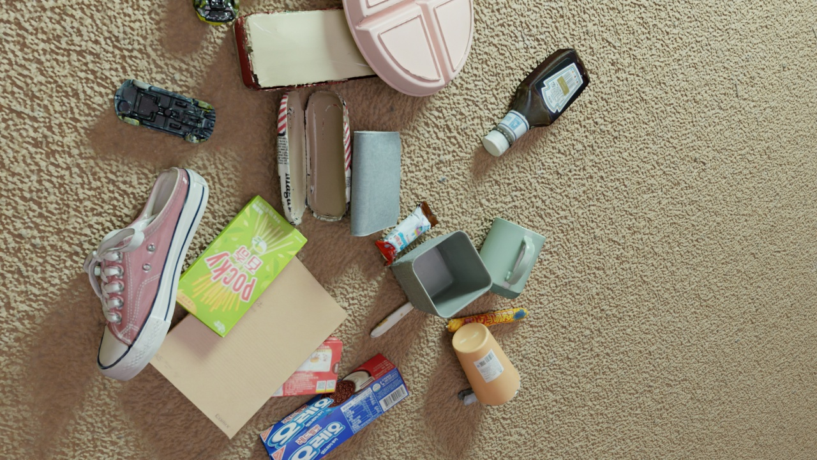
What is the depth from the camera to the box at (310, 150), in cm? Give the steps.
Edge pixels: (321, 90), (321, 220)
Real span parallel to the image plane ≈ 15.7 cm
Apparent span = 220 − 90 = 130 px
Focal length ≈ 590 px
Distance = focal length × real span ÷ apparent span = 590 × 15.7 ÷ 130 = 71.3 cm
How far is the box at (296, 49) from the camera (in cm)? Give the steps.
Edge pixels: (242, 80), (372, 70)
Real span parallel to the image plane ≈ 15.2 cm
Apparent span = √((372 − 242)² + (80 − 70)²) = 130 px
Distance = focal length × real span ÷ apparent span = 590 × 15.2 ÷ 130 = 69.0 cm
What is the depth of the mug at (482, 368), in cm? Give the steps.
Edge pixels: (461, 326), (508, 401)
Real span parallel to the image plane ≈ 13.6 cm
Apparent span = √((508 − 461)² + (401 − 326)²) = 89 px
Distance = focal length × real span ÷ apparent span = 590 × 13.6 ÷ 89 = 90.2 cm
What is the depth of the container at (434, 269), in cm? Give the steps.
Edge pixels: (407, 298), (479, 254)
Real span parallel to the image plane ≈ 11.5 cm
Apparent span = √((479 − 407)² + (298 − 254)²) = 84 px
Distance = focal length × real span ÷ apparent span = 590 × 11.5 ÷ 84 = 80.8 cm
